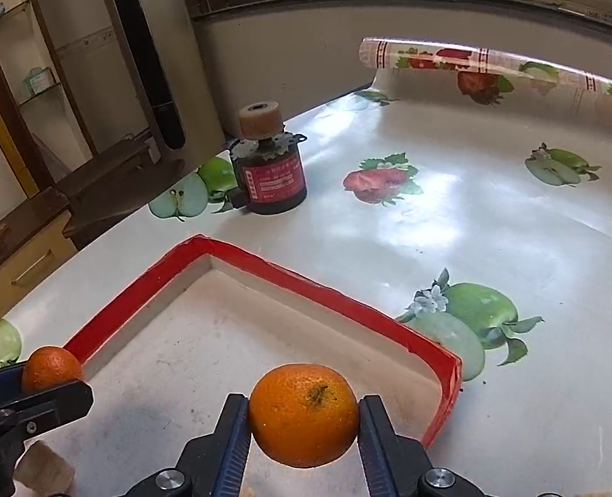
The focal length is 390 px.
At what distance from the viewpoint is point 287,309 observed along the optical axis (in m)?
0.24

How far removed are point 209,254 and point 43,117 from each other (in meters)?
1.90

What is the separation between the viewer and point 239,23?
1622mm

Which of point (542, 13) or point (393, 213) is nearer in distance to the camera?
point (393, 213)

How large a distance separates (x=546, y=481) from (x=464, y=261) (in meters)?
0.15

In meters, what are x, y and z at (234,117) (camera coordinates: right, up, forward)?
(-0.394, 0.745, 2.086)

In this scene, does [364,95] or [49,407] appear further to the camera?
[364,95]

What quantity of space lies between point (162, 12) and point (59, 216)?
3.390 feet

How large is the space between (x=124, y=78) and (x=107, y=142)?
36.2cm

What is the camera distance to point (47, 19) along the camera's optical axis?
136.1 centimetres

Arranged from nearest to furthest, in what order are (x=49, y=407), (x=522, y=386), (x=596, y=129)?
1. (x=49, y=407)
2. (x=522, y=386)
3. (x=596, y=129)

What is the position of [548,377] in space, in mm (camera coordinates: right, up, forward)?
(135, -66, 176)

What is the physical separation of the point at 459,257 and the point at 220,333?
170 mm

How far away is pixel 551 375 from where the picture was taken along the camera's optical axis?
0.578 ft

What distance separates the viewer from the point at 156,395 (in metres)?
0.21

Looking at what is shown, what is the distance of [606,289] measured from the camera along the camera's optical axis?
0.693ft

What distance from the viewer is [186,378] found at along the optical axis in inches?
8.43

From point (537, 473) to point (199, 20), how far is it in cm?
219.0

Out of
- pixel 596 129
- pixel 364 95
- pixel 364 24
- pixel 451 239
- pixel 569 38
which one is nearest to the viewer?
pixel 451 239

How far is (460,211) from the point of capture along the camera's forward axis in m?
0.30

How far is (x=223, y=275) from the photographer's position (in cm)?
27.8

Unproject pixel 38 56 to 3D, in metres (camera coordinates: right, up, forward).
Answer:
(-1.292, 1.012, 1.415)

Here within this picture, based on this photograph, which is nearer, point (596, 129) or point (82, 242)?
point (596, 129)
